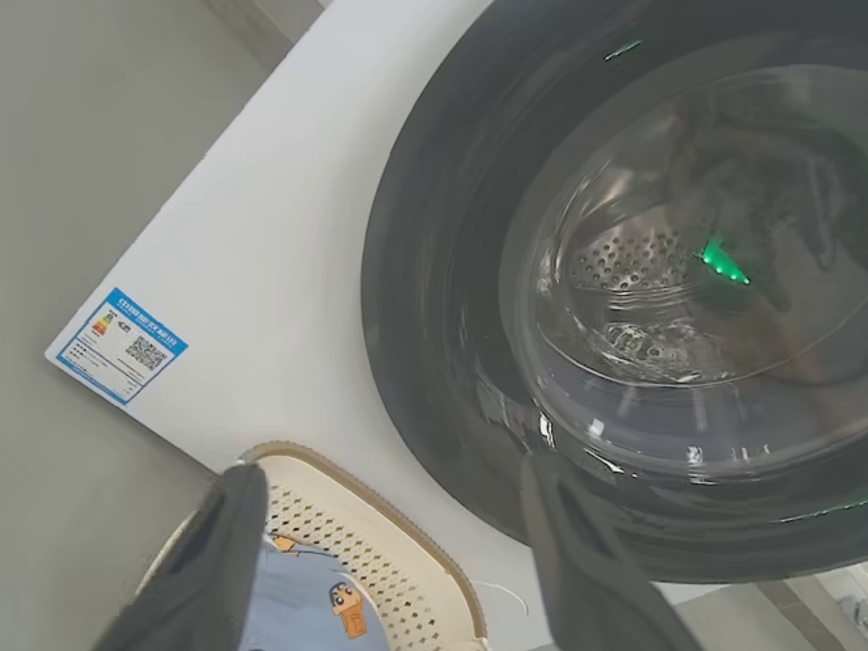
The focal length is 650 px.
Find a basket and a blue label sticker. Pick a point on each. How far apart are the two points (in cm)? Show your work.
Basket: pixel (327, 510), depth ≈ 56.0 cm
Blue label sticker: pixel (125, 346), depth ≈ 48.7 cm
Gap across the image ≈ 19.9 cm
Depth gap = 56.0 − 48.7 = 7.3 cm
Straight-line distance = √(gap across the image² + depth gap²) = √(19.9² + 7.3²) = 21.2 cm
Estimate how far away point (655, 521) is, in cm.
50.6
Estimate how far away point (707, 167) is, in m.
0.407
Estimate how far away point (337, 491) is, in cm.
54.9
